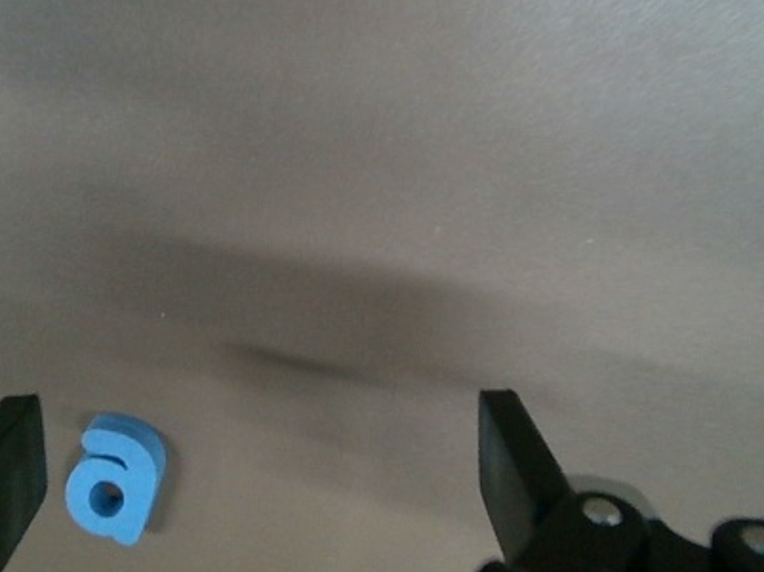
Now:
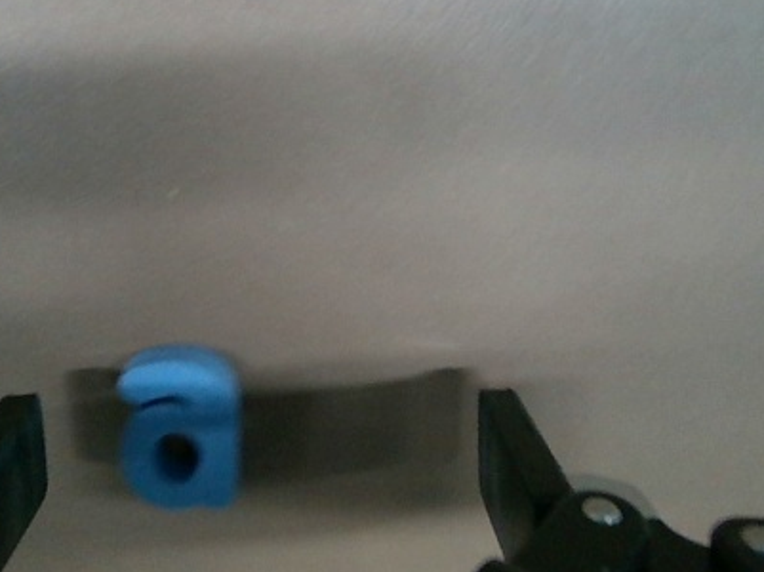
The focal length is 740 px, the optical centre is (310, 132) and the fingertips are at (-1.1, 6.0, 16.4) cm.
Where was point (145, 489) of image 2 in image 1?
[78, 512]
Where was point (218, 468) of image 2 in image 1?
[134, 514]
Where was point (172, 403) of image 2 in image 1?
[114, 461]
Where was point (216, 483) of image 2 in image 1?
[129, 524]
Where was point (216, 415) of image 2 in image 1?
[142, 481]
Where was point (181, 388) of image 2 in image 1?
[123, 454]
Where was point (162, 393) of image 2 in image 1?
[109, 453]
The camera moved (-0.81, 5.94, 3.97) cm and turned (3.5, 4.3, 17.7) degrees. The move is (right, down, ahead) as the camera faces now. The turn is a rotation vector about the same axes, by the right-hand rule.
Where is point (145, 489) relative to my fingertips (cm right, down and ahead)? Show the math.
Same point in image 1: (78, 512)
Lens distortion: small
Without the rotation = (78, 512) rotated by (-3.5, -4.3, -17.7) degrees = (149, 645)
Disparity in y = 645 − 489 = 156 px
Pixels from centre = 645 − 132 = 513 px
Depth = (focal length × move down − pixels from centre × move ahead) / disparity = (740 × 5.94 − 513 × 3.97) / 156 = (4395.6 − 2036.61) / 156 = 2358.99 / 156 = 15.1 cm
Right of the camera = (x − centre x) × depth / focal length = (145 − 310) × 15.1 / 740 = -3.4 cm
Down from the camera = (y − centre y) × depth / focal length = (489 − 132) × 15.1 / 740 = 7.3 cm
From the fingertips = (right, down, depth) − fingertips = (-3.4, 7.3, 15.1) − (-1.1, 6.0, 16.4) = (-2.3, 1.3, -1.3) cm
If I closed now, would that point be between the fingertips? maybe
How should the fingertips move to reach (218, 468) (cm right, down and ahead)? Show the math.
Same point in image 1: (134, 514)
Lens distortion: small
Without the rotation = (134, 514) rotated by (-3.5, -4.3, -17.7) degrees = (207, 626)
Disparity in y = 626 − 468 = 158 px
Pixels from centre = 626 − 132 = 494 px
Depth = (focal length × move down − pixels from centre × move ahead) / disparity = (740 × 5.94 − 494 × 3.97) / 158 = (4395.6 − 1961.18) / 158 = 2434.42 / 158 = 15.4 cm
Right of the camera = (x − centre x) × depth / focal length = (218 − 310) × 15.4 / 740 = -1.9 cm
Down from the camera = (y − centre y) × depth / focal length = (468 − 132) × 15.4 / 740 = 7.0 cm
From the fingertips = (right, down, depth) − fingertips = (-1.9, 7.0, 15.4) − (-1.1, 6.0, 16.4) = (-0.8, 1.0, -1.0) cm
If I closed now, would that point be between the fingertips? yes
